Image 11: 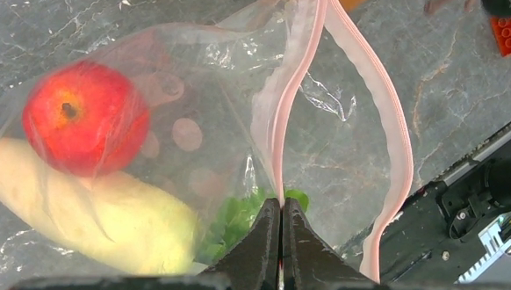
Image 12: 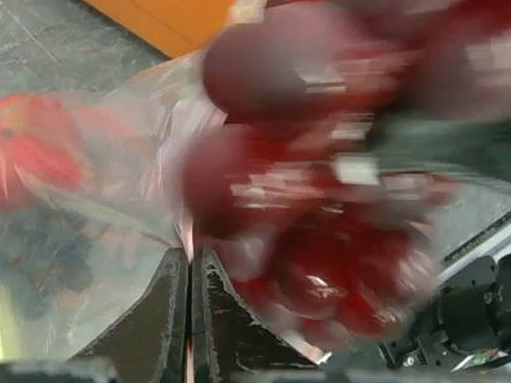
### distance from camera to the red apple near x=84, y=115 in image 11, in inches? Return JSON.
{"result_in": 12.4}

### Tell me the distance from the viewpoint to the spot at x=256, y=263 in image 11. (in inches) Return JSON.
{"result_in": 3.3}

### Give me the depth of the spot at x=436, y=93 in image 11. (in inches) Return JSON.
{"result_in": 19.2}

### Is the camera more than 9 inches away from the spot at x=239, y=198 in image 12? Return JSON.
{"result": false}

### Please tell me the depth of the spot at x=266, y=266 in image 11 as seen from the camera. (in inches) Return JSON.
{"result_in": 3.3}

